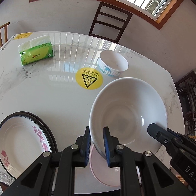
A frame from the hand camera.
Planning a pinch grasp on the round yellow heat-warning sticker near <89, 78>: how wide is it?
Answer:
I'd put it at 9.9 centimetres.
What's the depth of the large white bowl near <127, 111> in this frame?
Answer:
It's 15.0 centimetres away.
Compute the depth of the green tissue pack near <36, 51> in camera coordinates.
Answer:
About 23.6 centimetres from the camera.
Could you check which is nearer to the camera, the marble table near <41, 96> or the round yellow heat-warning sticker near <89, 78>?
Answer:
The marble table is closest.
